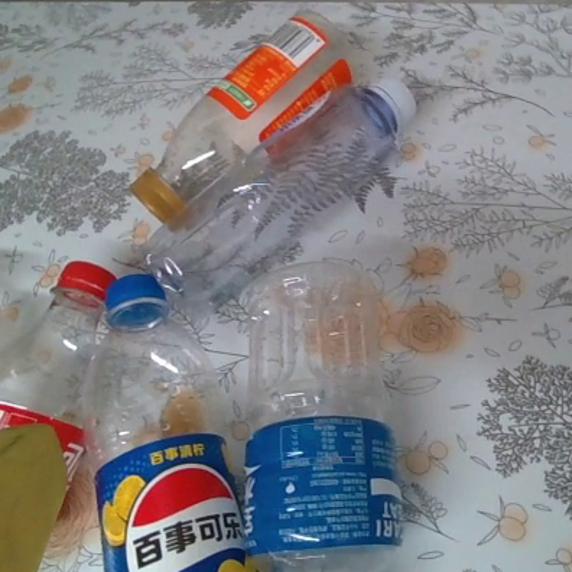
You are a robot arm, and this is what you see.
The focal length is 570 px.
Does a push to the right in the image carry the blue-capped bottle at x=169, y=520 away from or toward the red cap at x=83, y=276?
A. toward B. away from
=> B
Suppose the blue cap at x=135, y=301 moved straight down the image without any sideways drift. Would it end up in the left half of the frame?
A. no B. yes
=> B
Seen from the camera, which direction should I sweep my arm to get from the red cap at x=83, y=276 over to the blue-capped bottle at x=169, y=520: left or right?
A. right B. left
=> A
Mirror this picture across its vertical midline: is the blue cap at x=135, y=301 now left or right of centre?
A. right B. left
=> A
